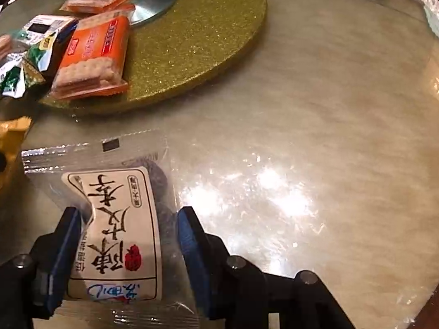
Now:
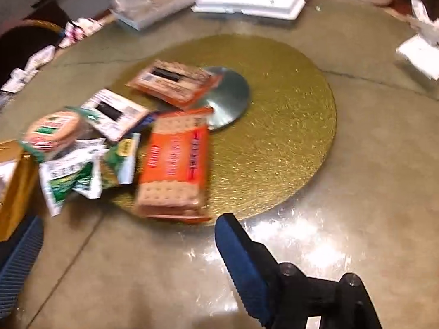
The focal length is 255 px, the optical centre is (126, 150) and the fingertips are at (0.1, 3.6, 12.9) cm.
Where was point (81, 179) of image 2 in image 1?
[6, 82]
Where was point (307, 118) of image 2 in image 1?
[234, 8]
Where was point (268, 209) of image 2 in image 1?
[191, 79]
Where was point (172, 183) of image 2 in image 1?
[87, 61]
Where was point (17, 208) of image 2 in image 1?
out of view
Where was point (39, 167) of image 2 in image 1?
out of view
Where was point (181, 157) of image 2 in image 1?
[97, 41]
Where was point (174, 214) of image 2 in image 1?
[90, 89]
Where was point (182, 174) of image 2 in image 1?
[97, 52]
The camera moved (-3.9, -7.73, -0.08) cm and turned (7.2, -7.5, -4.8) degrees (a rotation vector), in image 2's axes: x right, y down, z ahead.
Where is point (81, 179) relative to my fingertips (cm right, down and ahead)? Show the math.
Match in image 1: (6, 82)
Lens distortion: too large to triangulate
Estimated depth ≈ 26.1 cm
Right of the camera ≈ -4.8 cm
Down from the camera ≈ 3.0 cm
From the fingertips = (right, down, depth) - fingertips = (-4.8, 3.0, 26.1) - (0.1, 3.6, 12.9) = (-4.9, -0.6, 13.2) cm
Between the fingers? no
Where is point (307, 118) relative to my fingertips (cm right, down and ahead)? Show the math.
Match in image 1: (234, 8)
Lens distortion: too large to triangulate
Estimated depth ≈ 21.7 cm
Right of the camera ≈ 19.0 cm
Down from the camera ≈ -3.4 cm
From the fingertips = (right, down, depth) - fingertips = (19.0, -3.4, 21.7) - (0.1, 3.6, 12.9) = (18.9, -7.0, 8.8) cm
Between the fingers? no
